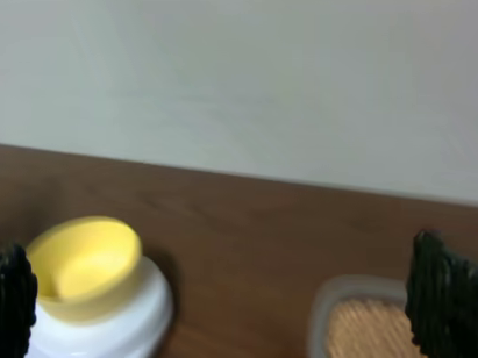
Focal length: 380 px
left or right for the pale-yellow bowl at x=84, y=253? left
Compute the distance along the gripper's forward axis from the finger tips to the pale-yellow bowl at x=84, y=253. approx. 10.6 in
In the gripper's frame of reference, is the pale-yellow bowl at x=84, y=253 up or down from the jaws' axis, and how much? down 8.6 in
